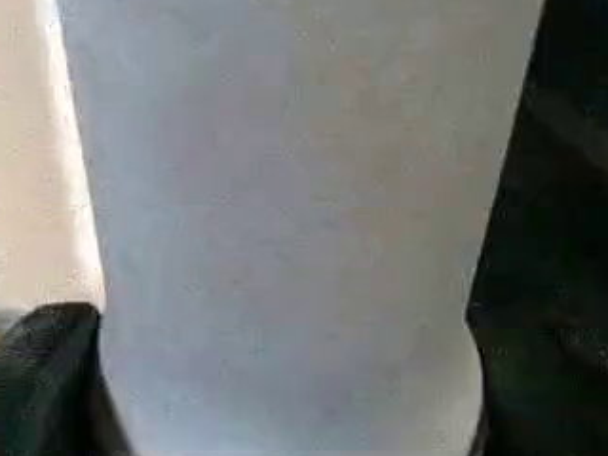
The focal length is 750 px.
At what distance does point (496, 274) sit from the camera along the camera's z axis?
0.210 m

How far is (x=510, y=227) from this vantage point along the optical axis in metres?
0.226

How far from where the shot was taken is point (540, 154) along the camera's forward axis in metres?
0.255

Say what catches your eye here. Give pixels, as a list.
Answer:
- leg (293, 154)

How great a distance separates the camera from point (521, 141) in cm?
26.0

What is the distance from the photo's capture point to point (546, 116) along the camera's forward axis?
0.272m
